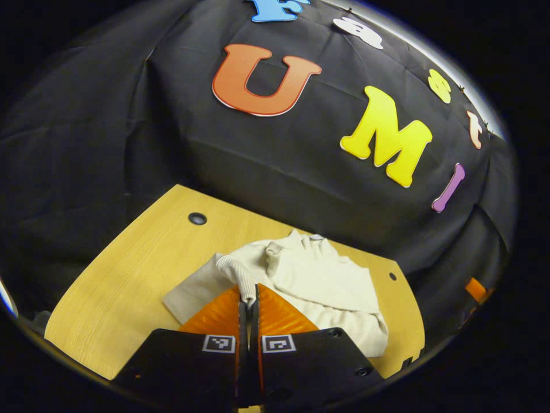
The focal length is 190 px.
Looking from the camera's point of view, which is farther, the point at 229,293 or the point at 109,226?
the point at 109,226

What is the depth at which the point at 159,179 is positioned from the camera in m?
0.56

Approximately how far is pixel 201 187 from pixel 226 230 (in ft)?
0.77

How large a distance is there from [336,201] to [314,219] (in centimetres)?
11.2

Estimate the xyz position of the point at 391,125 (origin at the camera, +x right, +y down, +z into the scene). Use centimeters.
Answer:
(40.0, -30.5, 46.8)

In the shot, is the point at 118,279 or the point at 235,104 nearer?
the point at 118,279

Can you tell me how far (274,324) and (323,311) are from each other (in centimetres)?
32.7

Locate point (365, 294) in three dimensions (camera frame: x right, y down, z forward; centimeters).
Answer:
(27.2, 28.3, 43.0)

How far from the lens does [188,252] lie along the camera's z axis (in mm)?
343

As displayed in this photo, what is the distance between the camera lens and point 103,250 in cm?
23.1

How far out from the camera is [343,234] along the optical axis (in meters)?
0.69

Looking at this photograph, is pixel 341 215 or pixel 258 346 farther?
pixel 341 215

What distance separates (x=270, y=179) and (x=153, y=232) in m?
0.39

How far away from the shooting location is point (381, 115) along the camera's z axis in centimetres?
45.8

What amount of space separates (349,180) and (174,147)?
1.953 ft

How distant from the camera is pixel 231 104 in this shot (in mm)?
460

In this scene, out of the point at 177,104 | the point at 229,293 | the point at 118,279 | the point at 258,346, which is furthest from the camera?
the point at 177,104

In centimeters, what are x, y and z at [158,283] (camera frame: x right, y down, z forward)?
(-20.1, 15.6, 25.0)

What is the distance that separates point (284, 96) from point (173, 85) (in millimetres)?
352

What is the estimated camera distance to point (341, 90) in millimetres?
438

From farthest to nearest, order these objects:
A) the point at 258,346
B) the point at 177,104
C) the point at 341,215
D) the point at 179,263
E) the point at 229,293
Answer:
the point at 341,215, the point at 177,104, the point at 179,263, the point at 229,293, the point at 258,346

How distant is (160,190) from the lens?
0.59 m

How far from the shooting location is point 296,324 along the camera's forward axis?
0.08 meters
